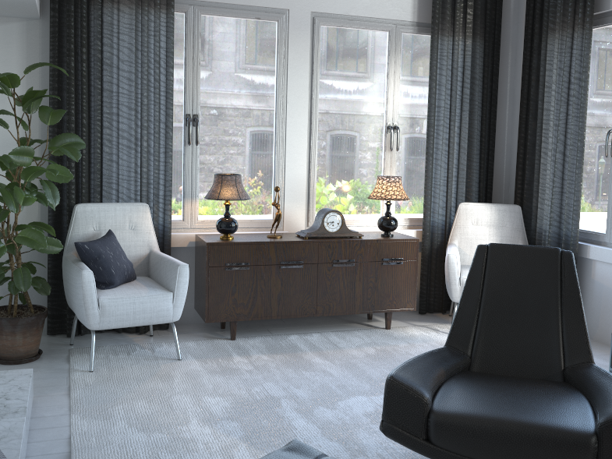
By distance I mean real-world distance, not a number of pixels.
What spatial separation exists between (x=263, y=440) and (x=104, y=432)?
0.65 m

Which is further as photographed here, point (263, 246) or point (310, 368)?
point (263, 246)

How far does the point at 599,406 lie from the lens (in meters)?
2.21

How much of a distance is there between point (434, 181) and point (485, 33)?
1129mm

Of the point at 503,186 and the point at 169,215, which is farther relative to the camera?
the point at 503,186

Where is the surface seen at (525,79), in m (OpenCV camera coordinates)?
(1.55, -1.07, 4.85)

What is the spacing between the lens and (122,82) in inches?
162

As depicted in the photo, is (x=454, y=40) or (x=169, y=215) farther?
(x=454, y=40)

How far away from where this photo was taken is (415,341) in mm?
4287

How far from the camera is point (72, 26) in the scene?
3.98 metres

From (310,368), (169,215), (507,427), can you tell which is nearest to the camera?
(507,427)

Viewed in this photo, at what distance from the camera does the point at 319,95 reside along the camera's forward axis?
4.70 meters

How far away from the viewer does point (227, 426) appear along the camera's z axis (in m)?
2.93

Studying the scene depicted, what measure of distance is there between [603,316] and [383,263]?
4.68 feet

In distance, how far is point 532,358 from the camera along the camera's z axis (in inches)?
104

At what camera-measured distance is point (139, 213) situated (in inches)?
162

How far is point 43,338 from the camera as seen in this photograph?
13.6 feet

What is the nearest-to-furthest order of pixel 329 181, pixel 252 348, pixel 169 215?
pixel 252 348 < pixel 169 215 < pixel 329 181

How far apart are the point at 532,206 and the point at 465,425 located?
302 cm

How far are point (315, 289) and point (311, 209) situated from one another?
0.68 meters

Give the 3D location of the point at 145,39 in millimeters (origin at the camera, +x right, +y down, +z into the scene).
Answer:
(-962, -1140, 4117)

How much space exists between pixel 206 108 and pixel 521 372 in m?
2.69

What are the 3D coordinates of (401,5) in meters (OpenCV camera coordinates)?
(0.67, -1.57, 4.79)
